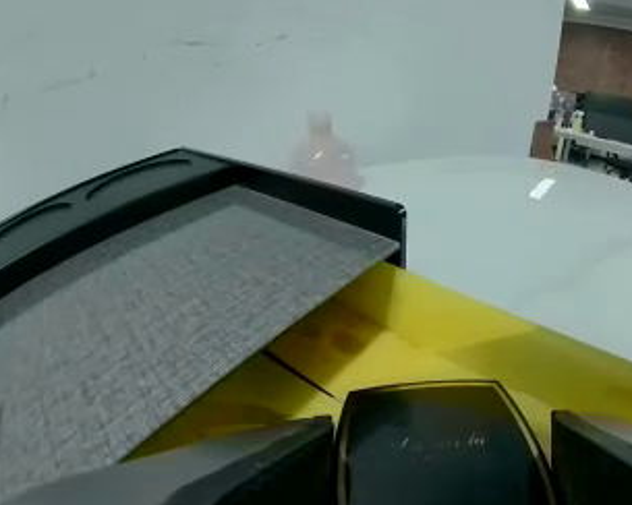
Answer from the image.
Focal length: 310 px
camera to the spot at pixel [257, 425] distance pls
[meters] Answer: About 0.137 meters from the camera.
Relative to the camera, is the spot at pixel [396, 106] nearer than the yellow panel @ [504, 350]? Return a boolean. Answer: false
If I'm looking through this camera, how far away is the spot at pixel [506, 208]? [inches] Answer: Its depth is about 11.9 inches.
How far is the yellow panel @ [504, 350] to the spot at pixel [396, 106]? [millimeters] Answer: I'd say 533 millimeters.
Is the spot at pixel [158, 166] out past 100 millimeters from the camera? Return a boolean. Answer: true
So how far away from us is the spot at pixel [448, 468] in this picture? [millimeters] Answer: 73 millimeters from the camera.
